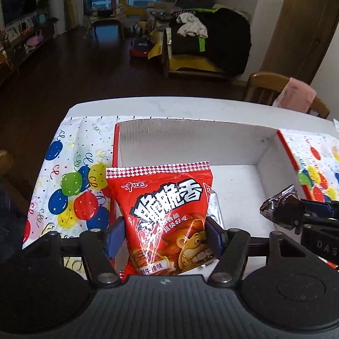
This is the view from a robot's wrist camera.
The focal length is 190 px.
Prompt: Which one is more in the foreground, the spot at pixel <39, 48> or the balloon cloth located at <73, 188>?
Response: the balloon cloth located at <73, 188>

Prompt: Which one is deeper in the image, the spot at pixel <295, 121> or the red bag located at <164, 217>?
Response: The spot at pixel <295, 121> is farther.

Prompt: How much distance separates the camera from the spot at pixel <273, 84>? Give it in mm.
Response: Approximately 702 mm.

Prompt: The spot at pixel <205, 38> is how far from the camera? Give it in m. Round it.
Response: Estimated at 1.47 m.

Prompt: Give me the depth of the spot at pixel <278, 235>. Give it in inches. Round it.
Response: I'd estimate 3 in.

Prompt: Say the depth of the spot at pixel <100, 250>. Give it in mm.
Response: Maybe 78 mm.

